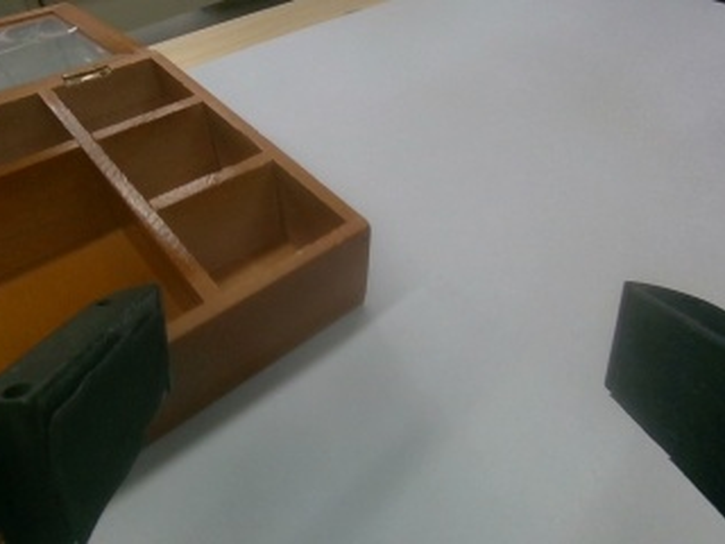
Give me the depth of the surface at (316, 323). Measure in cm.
21.6
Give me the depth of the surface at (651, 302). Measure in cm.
8.4
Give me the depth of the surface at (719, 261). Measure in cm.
26.1
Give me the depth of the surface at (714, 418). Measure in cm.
7.3
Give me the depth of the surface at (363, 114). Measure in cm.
33.4
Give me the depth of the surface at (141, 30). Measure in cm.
133.9
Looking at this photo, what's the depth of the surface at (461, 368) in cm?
21.4
